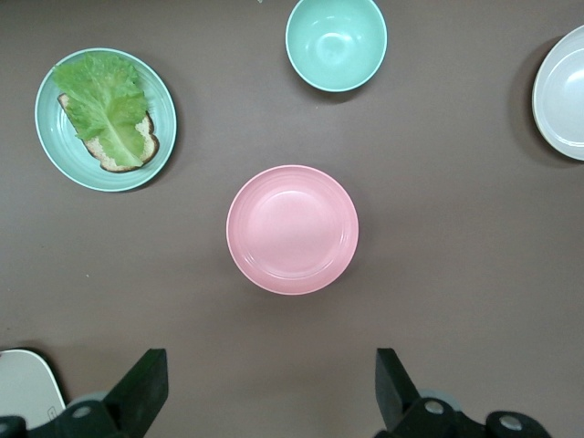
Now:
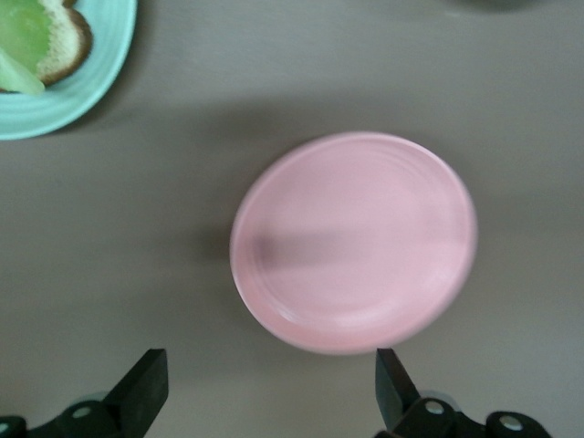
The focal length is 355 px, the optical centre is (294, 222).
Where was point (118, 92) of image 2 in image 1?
[170, 165]
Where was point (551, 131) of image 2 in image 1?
[391, 152]
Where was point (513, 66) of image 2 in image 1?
[356, 124]
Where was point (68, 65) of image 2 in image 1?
[150, 156]
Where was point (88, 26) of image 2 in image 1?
[158, 139]
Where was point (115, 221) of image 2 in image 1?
[169, 229]
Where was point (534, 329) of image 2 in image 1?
[432, 278]
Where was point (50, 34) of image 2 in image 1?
[144, 144]
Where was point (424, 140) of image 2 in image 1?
[321, 167]
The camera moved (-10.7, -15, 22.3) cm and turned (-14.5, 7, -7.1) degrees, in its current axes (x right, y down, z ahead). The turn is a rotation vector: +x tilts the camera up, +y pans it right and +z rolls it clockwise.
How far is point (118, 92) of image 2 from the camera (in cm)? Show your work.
Match in image 1: (170, 165)
Lens distortion: small
Without the rotation = (170, 165) rotated by (14.5, -7, 7.1) degrees = (121, 40)
Parallax in y = 40 − 92 = -52 px
Pixels from centre = 40 − 222 = -182 px
Depth = (focal length × move down − pixels from centre × move ahead) ÷ parallax = (355 × (-15) − (-182) × 22.3) ÷ (-52) = (-5325 − (-4058.6)) ÷ (-52) = -1266.4 ÷ (-52) = 24.4 cm
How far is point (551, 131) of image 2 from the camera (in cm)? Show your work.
Match in image 1: (391, 152)
Lens distortion: small
Without the rotation = (391, 152) rotated by (14.5, -7, 7.1) degrees = (366, 66)
Parallax in x = 366 − 551 = -185 px
Pixels from centre = 366 − 294 = 72 px
Depth = (focal length × move right − pixels from centre × move ahead) ÷ parallax = (355 × (-10.7) − 72 × 22.3) ÷ (-185) = (-3798.5 − 1605.6) ÷ (-185) = -5404.1 ÷ (-185) = 29.2 cm
